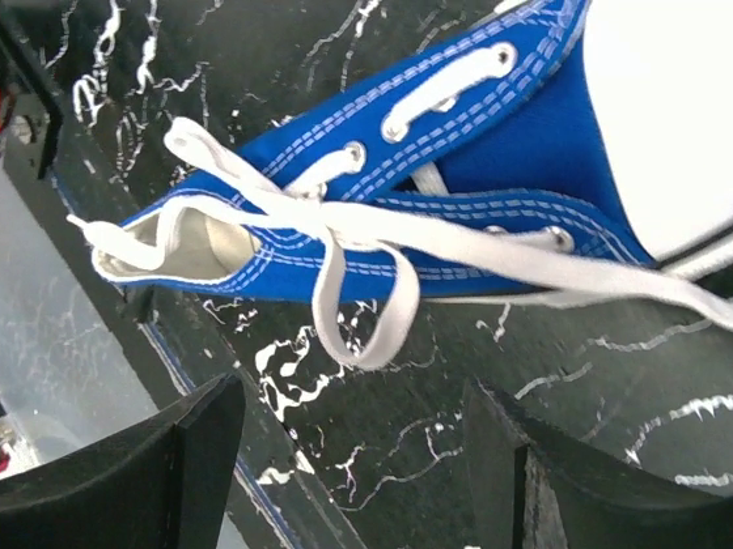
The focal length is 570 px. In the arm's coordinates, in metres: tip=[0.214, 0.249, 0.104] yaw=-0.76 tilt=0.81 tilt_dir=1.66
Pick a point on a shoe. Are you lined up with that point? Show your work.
Shoe: pixel (611, 140)
Going straight down, the gripper lands at: (400, 357)
Gap right in the picture ~ 0.045 m
Gap up in the picture ~ 0.061 m
Picture right, in the arm's axes = (cos(yaw), sin(yaw)) = (cos(-0.76), sin(-0.76)) = (0.725, -0.689)
Picture up, in the arm's axes = (-sin(yaw), cos(yaw)) = (0.689, 0.725)
Move = gap right * picture right + gap up * picture up = 0.045 * (0.725, -0.689) + 0.061 * (0.689, 0.725) = (0.075, 0.013) m
Goal = tip + move = (0.214, 0.249) + (0.075, 0.013) = (0.289, 0.262) m
Length of the move = sqrt(0.075**2 + 0.013**2) = 0.076 m
Lined up (within 0.02 m)? 0.076 >= 0.02, so no
